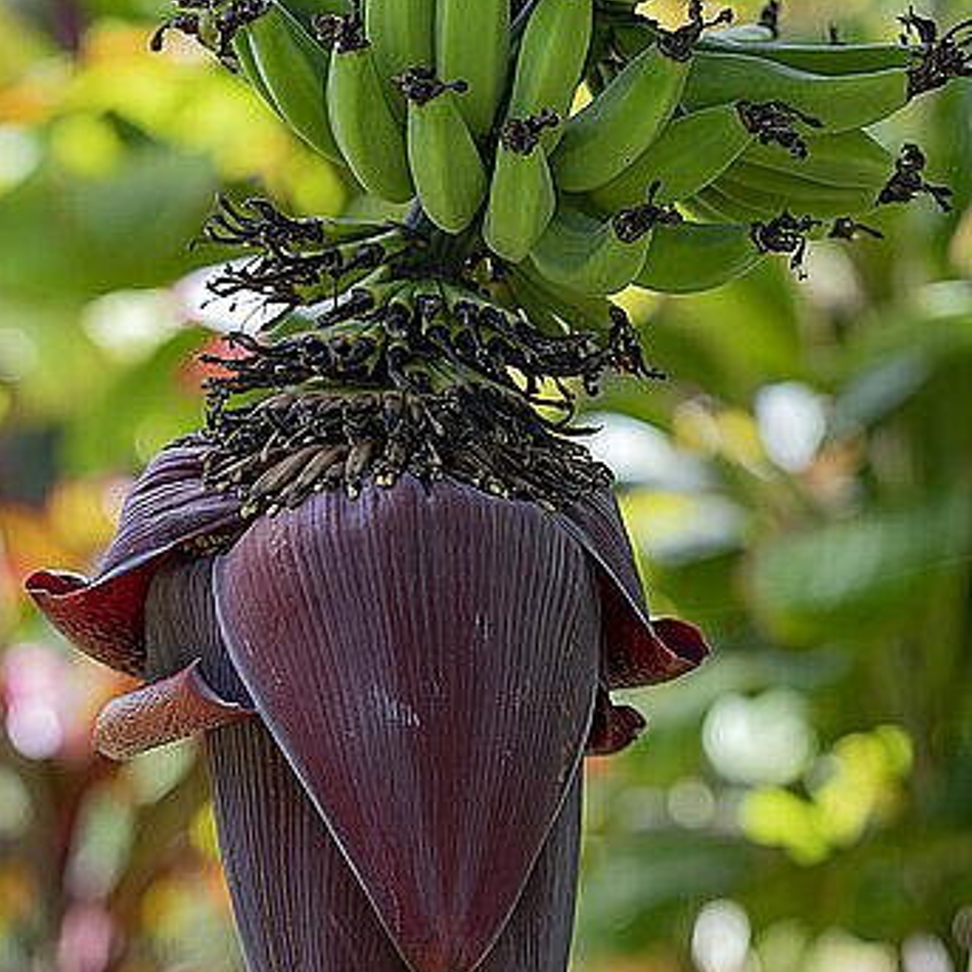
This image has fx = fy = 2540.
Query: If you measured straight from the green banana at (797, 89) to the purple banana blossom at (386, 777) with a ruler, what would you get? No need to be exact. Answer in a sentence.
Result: distance from the green banana at (797, 89) to the purple banana blossom at (386, 777) is roughly 318 millimeters
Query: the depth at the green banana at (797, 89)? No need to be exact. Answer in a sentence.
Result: The green banana at (797, 89) has a depth from the camera of 959 millimeters.
